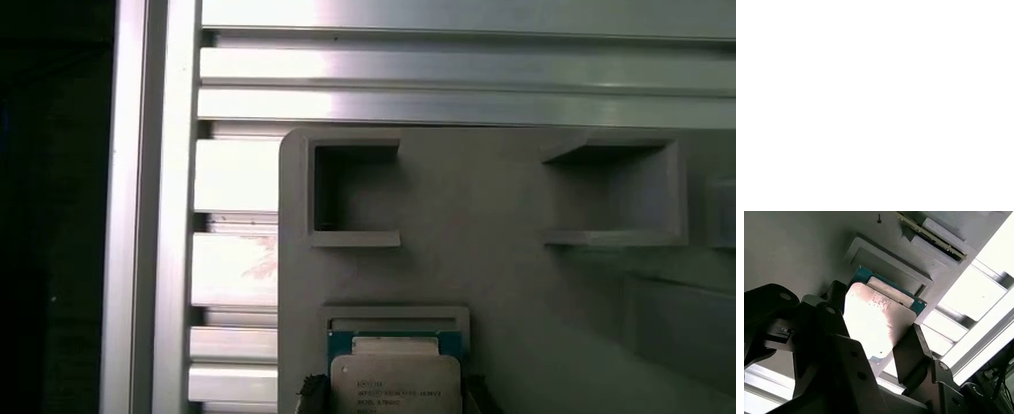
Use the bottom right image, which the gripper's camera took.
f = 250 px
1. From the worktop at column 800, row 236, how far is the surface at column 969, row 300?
That's roughly 12.7 centimetres.
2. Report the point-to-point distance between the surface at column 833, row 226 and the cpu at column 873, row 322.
Looks like 6.3 centimetres.
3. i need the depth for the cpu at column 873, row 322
Roughly 14.7 centimetres.
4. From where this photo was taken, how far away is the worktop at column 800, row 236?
About 15.6 centimetres from the camera.
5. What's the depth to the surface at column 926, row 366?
Looks like 12.9 centimetres.
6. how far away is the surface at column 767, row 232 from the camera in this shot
The depth is 15.3 centimetres.
